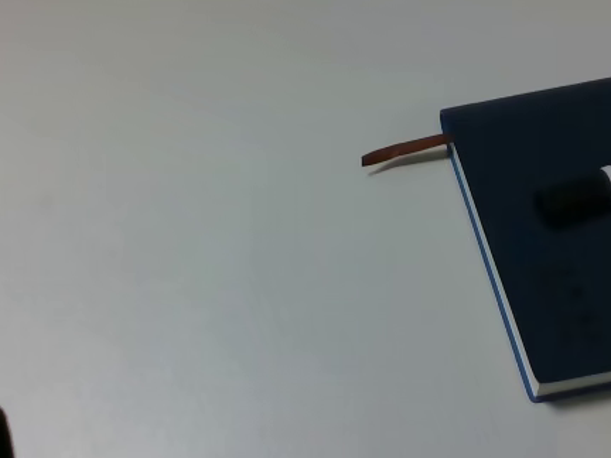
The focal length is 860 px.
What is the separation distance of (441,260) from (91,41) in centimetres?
24.3

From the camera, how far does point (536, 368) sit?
13.73 inches

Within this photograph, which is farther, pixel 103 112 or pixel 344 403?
pixel 103 112

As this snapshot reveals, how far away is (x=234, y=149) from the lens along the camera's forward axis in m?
0.447

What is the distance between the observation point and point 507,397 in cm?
36.0

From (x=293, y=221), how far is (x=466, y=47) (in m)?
0.145

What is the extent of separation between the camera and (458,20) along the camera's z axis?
48.4 cm

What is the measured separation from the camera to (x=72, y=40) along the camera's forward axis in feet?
1.641

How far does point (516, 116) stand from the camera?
0.425 meters

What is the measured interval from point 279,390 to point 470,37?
23.0 centimetres

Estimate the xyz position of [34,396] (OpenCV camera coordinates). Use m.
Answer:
(-0.118, 0.073, 0.380)

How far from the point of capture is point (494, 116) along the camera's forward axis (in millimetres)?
426

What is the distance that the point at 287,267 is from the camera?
405mm

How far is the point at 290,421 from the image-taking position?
0.363 m

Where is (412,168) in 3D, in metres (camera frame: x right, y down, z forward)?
(0.054, -0.030, 0.431)

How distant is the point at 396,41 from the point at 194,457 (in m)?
0.253

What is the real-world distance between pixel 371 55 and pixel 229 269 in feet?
0.498

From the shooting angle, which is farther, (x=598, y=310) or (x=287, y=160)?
(x=287, y=160)

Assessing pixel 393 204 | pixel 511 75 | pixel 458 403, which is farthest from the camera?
pixel 511 75

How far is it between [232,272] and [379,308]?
7.2 cm

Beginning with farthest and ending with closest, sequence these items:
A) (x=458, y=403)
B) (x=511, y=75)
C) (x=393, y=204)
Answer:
(x=511, y=75) > (x=393, y=204) > (x=458, y=403)

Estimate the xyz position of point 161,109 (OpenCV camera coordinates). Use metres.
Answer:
(-0.077, -0.064, 0.466)

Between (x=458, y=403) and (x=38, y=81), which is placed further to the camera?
(x=38, y=81)
